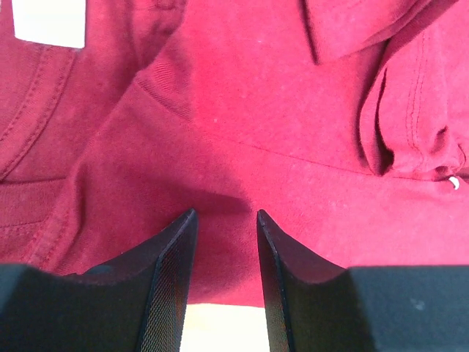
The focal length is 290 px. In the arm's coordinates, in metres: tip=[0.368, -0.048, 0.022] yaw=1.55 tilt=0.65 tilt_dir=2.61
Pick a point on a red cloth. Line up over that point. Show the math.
Red cloth: at (326, 121)
Going straight down, the gripper lands at: (223, 214)
Gap right in the picture ≈ 0.062 m
Gap up in the picture ≈ 0.045 m
Picture right, in the arm's axes = (cos(yaw), sin(yaw)) = (cos(1.55), sin(1.55)) = (0.021, 1.000)
Picture up, in the arm's axes = (-sin(yaw), cos(yaw)) = (-1.000, 0.021)
Move = gap right × picture right + gap up × picture up = 0.062 × (0.021, 1.000) + 0.045 × (-1.000, 0.021) = (-0.044, 0.063) m
Goal = tip + move = (0.368, -0.048) + (-0.044, 0.063) = (0.324, 0.015) m
Distance to move = √((-0.044)² + 0.063²) = 0.077 m
Lined up to begin with (within 0.02 m)? 0.077 ≥ 0.02, so no
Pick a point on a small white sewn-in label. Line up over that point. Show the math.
Small white sewn-in label: at (53, 22)
Going straight down, the gripper lands at: (223, 214)
Gap right in the picture ≈ -0.064 m
Gap up in the picture ≈ 0.088 m
Picture right, in the arm's axes = (cos(yaw), sin(yaw)) = (cos(1.55), sin(1.55)) = (0.021, 1.000)
Picture up, in the arm's axes = (-sin(yaw), cos(yaw)) = (-1.000, 0.021)
Move = gap right × picture right + gap up × picture up = -0.064 × (0.021, 1.000) + 0.088 × (-1.000, 0.021) = (-0.089, -0.062) m
Goal = tip + move = (0.368, -0.048) + (-0.089, -0.062) = (0.279, -0.110) m
Distance to move = √((-0.089)² + (-0.062)²) = 0.108 m
Lined up to begin with (within 0.02 m)? 0.108 ≥ 0.02, so no
